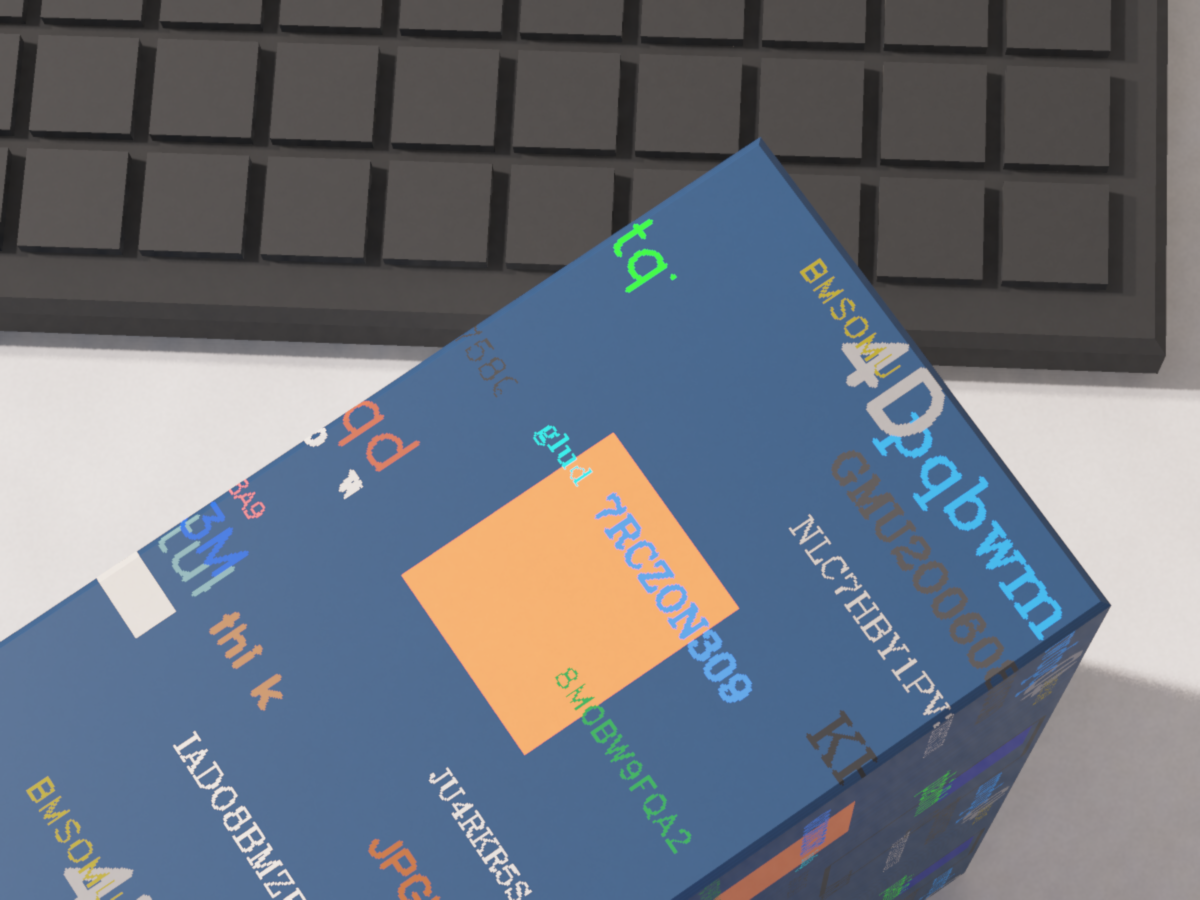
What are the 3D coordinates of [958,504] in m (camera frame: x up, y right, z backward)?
(-0.005, 0.033, -0.289)

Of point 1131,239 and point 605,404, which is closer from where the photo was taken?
point 605,404

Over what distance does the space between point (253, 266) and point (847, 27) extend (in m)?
0.10

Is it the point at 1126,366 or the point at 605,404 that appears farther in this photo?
the point at 1126,366

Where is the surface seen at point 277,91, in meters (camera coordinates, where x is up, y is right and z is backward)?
(0.056, -0.050, -0.493)

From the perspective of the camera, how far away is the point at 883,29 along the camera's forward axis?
0.49 m

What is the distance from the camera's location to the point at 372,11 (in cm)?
49.6

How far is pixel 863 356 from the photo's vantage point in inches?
11.56

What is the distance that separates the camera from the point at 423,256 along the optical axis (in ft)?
1.59

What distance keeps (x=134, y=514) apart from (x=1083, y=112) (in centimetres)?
16.0

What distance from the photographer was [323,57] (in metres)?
0.49

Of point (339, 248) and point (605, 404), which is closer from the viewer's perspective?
point (605, 404)

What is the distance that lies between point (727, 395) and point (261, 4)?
0.22 meters

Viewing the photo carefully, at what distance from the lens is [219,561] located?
291mm

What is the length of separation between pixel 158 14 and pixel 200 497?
0.08m

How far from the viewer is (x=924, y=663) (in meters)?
0.29

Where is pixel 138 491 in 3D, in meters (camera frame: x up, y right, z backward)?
(-0.007, -0.073, -0.495)

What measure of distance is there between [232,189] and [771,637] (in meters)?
0.22

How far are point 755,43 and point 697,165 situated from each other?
0.02m

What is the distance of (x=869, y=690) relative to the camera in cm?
28.5

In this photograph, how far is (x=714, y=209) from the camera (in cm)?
29.8
